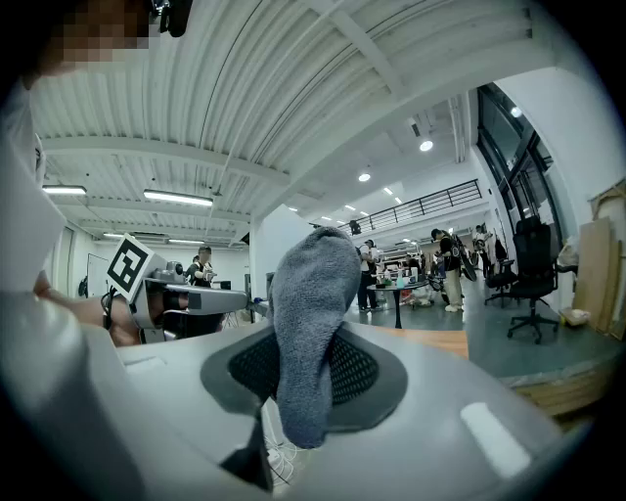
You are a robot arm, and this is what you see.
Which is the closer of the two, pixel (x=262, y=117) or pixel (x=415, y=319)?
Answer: Pixel (x=262, y=117)
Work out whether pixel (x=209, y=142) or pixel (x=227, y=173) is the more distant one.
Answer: Pixel (x=227, y=173)
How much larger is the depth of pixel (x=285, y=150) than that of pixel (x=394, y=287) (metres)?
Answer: 0.24 metres
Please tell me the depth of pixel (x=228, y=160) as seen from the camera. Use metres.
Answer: 1.57 metres
